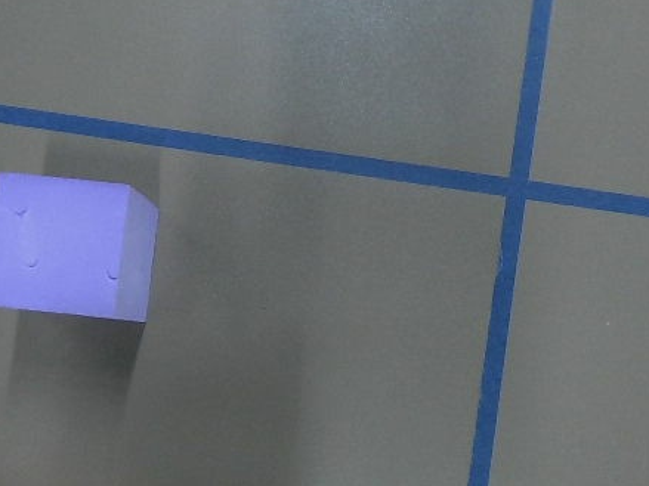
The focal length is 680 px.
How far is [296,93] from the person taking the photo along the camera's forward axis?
36.9cm

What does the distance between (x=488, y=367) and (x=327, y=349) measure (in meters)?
0.082

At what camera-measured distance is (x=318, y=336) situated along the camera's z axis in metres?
0.352

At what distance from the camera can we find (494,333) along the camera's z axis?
354mm

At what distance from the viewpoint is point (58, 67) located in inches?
14.51

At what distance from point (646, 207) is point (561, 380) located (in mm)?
100

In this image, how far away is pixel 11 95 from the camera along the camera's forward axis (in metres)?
0.366

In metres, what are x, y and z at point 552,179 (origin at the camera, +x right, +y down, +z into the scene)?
(0.118, -0.033, 0.366)

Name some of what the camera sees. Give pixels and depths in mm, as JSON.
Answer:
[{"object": "purple block", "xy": [67, 245], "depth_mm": 295}]

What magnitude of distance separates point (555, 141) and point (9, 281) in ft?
0.917

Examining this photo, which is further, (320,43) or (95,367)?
(320,43)

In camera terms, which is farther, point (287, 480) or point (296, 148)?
point (296, 148)

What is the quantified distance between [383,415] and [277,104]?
0.173 meters

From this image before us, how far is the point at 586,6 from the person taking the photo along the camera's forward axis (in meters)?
0.379

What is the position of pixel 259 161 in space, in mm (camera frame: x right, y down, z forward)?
(-35, -43, 364)

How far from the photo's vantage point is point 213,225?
35.9 centimetres

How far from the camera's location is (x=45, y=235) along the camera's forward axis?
11.63 inches

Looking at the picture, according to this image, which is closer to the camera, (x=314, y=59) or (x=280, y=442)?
(x=280, y=442)
